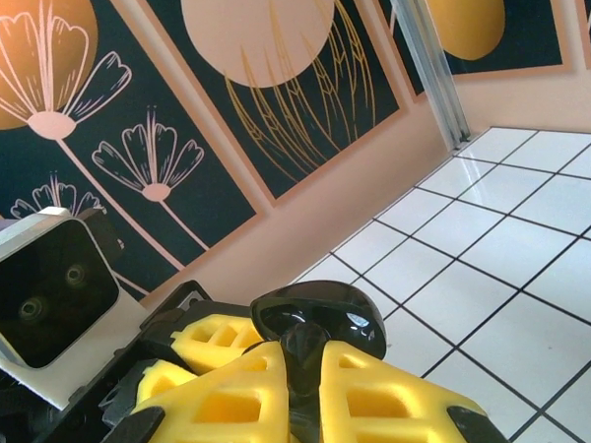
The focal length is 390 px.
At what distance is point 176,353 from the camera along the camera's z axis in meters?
0.141

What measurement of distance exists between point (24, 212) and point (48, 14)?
27.8 cm

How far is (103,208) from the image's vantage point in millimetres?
605

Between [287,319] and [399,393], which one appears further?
[287,319]

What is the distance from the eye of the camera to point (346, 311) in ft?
0.344

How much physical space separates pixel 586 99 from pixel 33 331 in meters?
0.705

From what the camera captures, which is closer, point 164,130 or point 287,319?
point 287,319

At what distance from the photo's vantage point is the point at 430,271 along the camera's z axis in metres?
0.531

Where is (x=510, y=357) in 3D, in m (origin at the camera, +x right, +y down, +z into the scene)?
(0.213, 0.135, 0.380)

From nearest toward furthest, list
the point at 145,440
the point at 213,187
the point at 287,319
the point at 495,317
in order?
the point at 145,440 < the point at 287,319 < the point at 495,317 < the point at 213,187

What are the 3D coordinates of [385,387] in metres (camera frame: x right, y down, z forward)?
(0.016, 0.030, 0.070)

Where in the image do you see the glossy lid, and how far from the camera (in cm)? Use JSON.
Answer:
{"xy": [321, 314], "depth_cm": 10.9}

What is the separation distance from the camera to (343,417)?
6.0cm

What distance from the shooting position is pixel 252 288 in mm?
736

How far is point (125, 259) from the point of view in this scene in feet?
2.096

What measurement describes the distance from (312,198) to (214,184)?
0.189 metres

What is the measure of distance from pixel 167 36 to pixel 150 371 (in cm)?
57.3

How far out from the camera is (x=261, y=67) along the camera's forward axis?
0.647m
